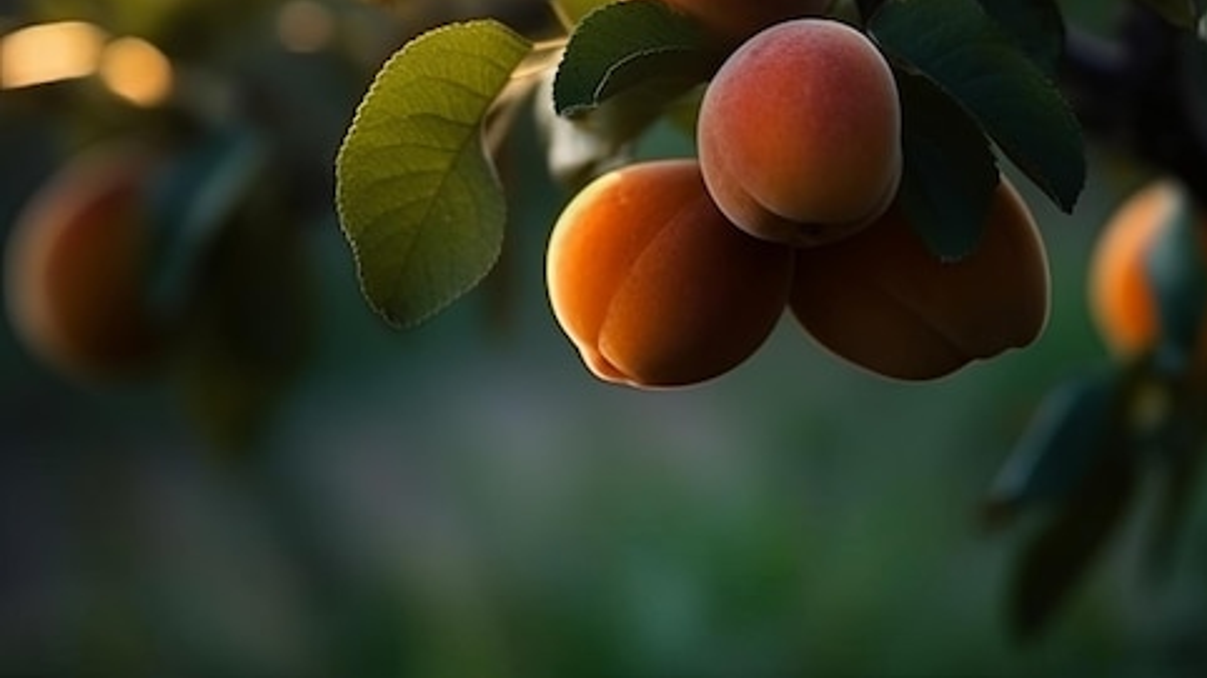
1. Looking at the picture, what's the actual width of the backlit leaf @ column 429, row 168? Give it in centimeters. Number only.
3.3
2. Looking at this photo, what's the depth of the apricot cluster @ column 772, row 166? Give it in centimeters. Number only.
61.0
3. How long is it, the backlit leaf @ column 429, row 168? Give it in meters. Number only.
0.062
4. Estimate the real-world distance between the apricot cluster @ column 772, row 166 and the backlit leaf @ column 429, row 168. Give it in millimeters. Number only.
81
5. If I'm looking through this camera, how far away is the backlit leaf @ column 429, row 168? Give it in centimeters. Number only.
65.1
